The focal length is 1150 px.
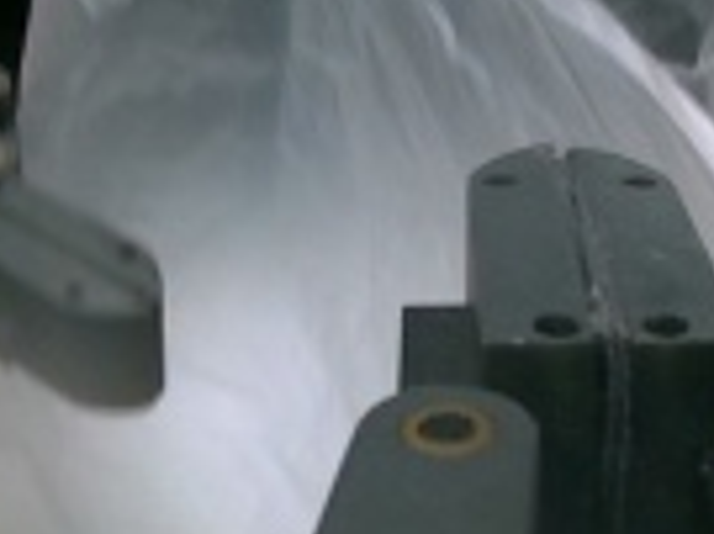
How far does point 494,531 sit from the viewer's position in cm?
6.3

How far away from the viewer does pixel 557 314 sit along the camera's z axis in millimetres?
84

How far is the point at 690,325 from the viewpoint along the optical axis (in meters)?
0.082

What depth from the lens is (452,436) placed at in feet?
0.242

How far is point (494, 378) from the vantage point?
3.22 inches

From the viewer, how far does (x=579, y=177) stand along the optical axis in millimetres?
113

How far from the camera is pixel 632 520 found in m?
0.080

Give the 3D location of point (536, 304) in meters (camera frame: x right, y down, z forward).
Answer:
(0.014, 0.003, 0.086)

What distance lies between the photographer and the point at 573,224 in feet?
0.323

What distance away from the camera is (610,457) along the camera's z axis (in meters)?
0.081
